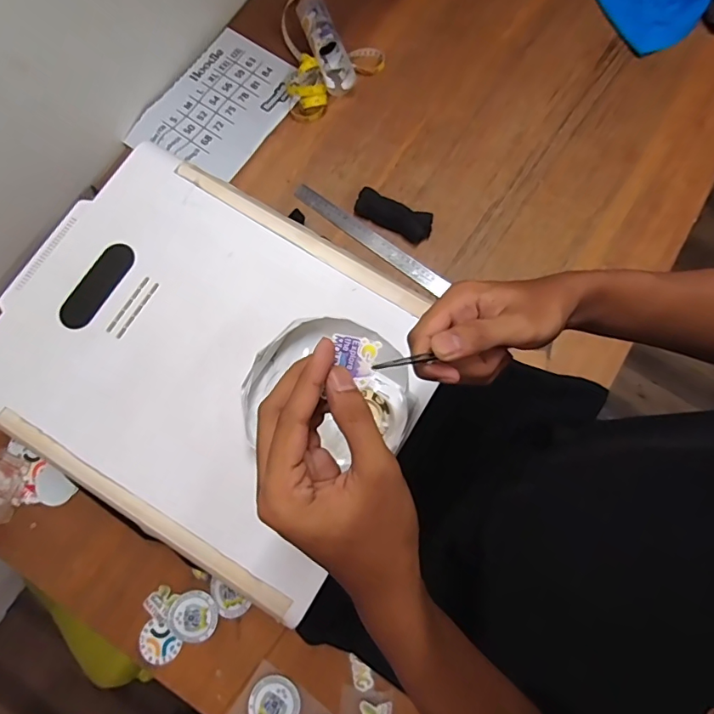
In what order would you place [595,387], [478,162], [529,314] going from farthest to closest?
1. [478,162]
2. [595,387]
3. [529,314]

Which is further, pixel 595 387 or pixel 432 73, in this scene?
pixel 432 73

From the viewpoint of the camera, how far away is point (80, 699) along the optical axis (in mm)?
1397

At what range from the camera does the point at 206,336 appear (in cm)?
58.4

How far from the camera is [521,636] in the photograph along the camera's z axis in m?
0.59

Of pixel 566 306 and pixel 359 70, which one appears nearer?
pixel 566 306

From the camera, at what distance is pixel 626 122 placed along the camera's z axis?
83.9 cm

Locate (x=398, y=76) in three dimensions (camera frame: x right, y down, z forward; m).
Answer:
(0.074, -0.504, 0.854)

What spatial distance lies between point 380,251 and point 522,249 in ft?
0.77

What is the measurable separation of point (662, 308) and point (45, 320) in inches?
25.81

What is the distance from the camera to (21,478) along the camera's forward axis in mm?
714

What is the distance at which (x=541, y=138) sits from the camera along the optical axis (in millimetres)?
829

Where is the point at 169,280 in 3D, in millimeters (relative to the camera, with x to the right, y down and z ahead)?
(-234, -96, 594)

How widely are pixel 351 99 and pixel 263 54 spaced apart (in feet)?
0.63

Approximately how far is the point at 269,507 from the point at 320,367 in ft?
0.25

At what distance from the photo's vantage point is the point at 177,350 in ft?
1.90

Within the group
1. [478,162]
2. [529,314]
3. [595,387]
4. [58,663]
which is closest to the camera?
[529,314]

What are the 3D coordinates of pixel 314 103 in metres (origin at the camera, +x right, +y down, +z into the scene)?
(-0.074, -0.437, 0.820)

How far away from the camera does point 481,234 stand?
2.571 ft

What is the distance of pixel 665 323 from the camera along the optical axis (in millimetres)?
380

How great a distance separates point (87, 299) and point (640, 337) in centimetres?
60.6

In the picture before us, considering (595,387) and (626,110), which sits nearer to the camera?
(595,387)

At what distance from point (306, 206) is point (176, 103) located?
31.5 cm
